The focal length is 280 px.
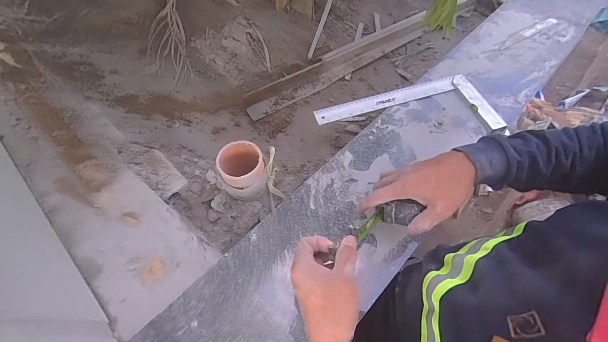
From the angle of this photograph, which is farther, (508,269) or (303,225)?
(303,225)

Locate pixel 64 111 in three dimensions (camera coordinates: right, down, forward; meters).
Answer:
(-0.535, -0.132, 0.624)

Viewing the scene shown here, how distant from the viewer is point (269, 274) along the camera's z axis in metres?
0.429

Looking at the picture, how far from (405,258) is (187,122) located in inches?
23.93

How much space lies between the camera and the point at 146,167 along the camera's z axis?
56.7cm

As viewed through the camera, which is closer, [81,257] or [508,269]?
[508,269]

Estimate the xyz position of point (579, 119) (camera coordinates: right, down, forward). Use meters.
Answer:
(1.959, -0.365, 2.004)

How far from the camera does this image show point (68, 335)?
1.075ft

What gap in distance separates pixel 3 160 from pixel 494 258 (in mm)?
841

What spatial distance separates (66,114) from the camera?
0.620 meters

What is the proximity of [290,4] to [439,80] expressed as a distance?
0.486 m

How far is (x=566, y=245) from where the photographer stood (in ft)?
0.787

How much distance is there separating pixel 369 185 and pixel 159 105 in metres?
0.610

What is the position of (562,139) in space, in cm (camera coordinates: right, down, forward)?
(32.4, -3.9, 35.3)

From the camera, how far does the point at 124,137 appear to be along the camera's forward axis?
681 mm

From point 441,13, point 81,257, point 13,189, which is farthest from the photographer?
point 441,13

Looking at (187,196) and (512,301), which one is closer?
(512,301)

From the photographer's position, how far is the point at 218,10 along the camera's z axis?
0.805m

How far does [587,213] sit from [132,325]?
56.7 centimetres

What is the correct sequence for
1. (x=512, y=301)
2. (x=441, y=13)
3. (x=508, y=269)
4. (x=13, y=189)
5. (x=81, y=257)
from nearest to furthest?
(x=512, y=301), (x=508, y=269), (x=81, y=257), (x=13, y=189), (x=441, y=13)

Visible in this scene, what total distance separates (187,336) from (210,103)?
56.2 centimetres

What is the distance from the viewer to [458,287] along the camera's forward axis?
0.964ft

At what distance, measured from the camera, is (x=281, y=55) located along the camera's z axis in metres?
0.776
